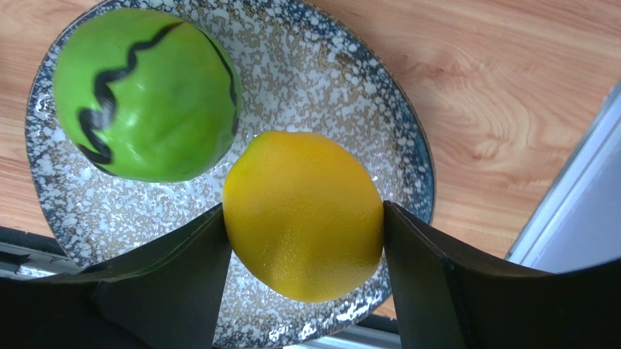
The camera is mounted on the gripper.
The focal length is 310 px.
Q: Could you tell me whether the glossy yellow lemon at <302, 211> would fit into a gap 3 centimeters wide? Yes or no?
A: no
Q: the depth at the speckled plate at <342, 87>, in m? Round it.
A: Around 0.18 meters.
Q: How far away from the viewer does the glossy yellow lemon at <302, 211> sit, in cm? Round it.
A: The camera is 12 centimeters from the glossy yellow lemon at <302, 211>.
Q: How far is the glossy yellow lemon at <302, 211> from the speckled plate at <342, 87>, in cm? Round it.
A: Best guess: 10 centimeters.
